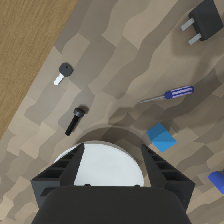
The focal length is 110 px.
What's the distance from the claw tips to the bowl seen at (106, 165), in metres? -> 0.107
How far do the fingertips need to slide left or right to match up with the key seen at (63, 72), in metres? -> 0.081 left
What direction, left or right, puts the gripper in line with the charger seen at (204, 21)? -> right
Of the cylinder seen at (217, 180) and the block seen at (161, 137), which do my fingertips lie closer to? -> block
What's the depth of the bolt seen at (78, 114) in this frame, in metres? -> 0.180
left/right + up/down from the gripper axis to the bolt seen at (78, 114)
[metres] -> 0.058 left; 0.031 up
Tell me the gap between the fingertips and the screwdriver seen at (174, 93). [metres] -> 0.126
